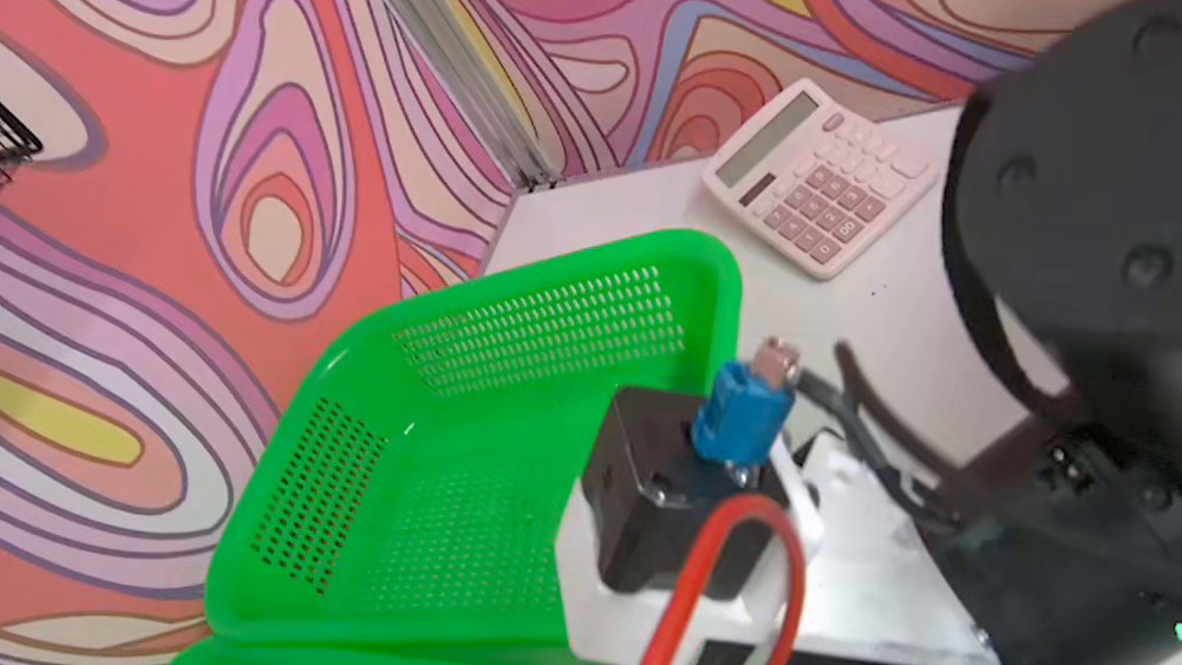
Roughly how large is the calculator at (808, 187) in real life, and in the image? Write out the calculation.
Actual span ≈ 11.8 cm
Edge pixels: (765, 238), (866, 120)
Apparent span = √((866 - 765)² + (238 - 120)²) = 155 px
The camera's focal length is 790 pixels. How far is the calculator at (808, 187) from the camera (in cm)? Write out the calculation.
Distance = focal length · actual span / apparent span = 790 · 11.8 / 155 = 60.1 cm
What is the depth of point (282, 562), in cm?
58.5
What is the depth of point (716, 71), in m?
0.73
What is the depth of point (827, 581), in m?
0.18
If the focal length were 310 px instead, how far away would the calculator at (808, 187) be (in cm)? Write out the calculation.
Distance = focal length · actual span / apparent span = 310 · 11.8 / 155 = 23.6 cm
